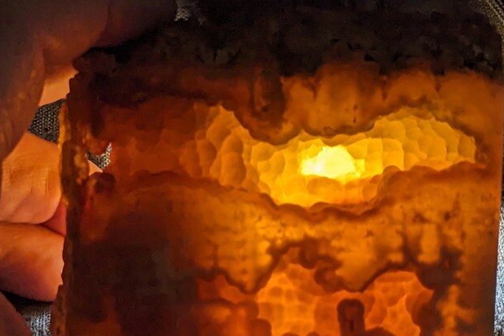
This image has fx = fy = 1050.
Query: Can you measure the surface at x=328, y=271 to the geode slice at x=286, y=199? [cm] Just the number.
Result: 1.8
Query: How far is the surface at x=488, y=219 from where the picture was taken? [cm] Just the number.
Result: 23.1
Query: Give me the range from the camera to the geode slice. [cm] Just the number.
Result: 23.2
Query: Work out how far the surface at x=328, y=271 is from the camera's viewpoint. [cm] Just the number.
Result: 22.8
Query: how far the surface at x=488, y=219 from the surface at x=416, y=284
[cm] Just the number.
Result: 2.1
